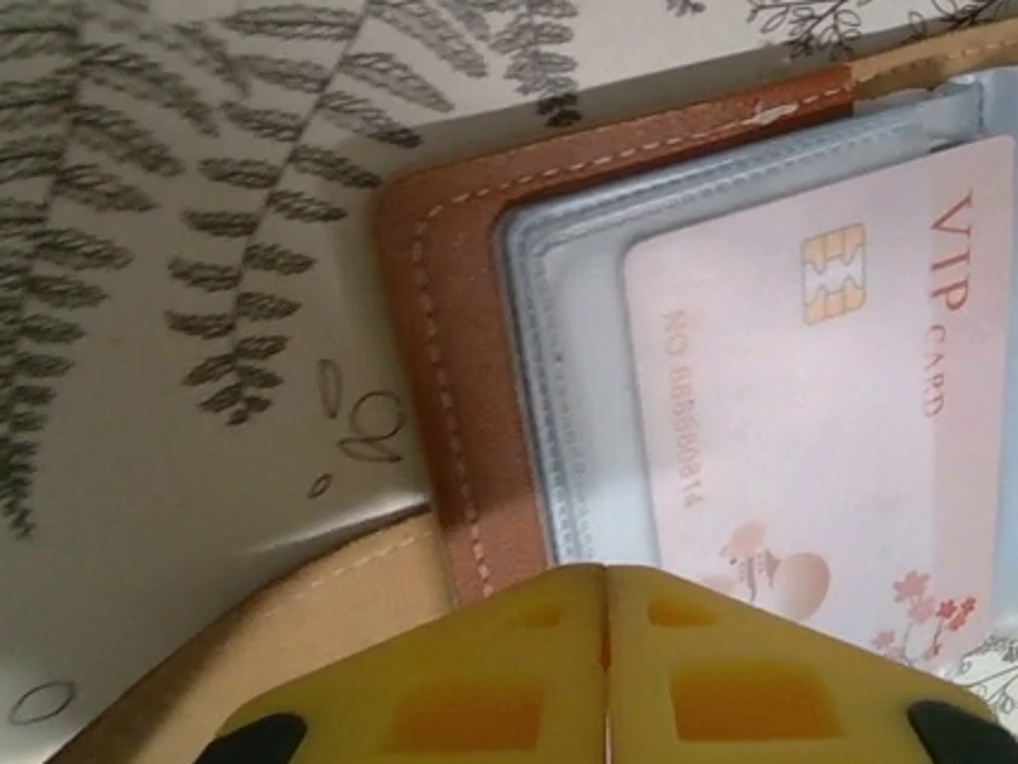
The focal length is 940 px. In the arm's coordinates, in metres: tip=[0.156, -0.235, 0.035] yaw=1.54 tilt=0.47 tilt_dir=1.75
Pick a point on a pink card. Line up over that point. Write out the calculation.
Pink card: at (820, 410)
Going straight down, the gripper lands at: (536, 514)
Gap right in the picture ≈ 0.037 m
Gap up in the picture ≈ 0.006 m
Picture right, in the arm's axes = (cos(yaw), sin(yaw)) = (cos(1.54), sin(1.54)) = (0.031, 1.000)
Picture up, in the arm's axes = (-sin(yaw), cos(yaw)) = (-1.000, 0.031)
Move = gap right · picture right + gap up · picture up = 0.037 · (0.031, 1.000) + 0.006 · (-1.000, 0.031) = (-0.005, 0.037) m
Target = tip + move = (0.156, -0.235) + (-0.005, 0.037) = (0.151, -0.198) m
Distance to move = √((-0.005)² + 0.037²) = 0.037 m
Lined up already (within 0.02 m)? 0.037 ≥ 0.02, so no
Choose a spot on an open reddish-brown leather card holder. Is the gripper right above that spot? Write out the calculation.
Open reddish-brown leather card holder: at (441, 384)
Going straight down, the gripper lands at: (536, 514)
Gap right in the picture ≈ -0.009 m
Gap up in the picture ≈ 0.018 m
Picture right, in the arm's axes = (cos(yaw), sin(yaw)) = (cos(1.54), sin(1.54)) = (0.031, 1.000)
Picture up, in the arm's axes = (-sin(yaw), cos(yaw)) = (-1.000, 0.031)
Move = gap right · picture right + gap up · picture up = -0.009 · (0.031, 1.000) + 0.018 · (-1.000, 0.031) = (-0.018, -0.008) m
Target = tip + move = (0.156, -0.235) + (-0.018, -0.008) = (0.138, -0.243) m
Distance to move = √((-0.018)² + (-0.008)²) = 0.01970 m
Lined up (within 0.02 m)? 0.01970 < 0.02, so yes
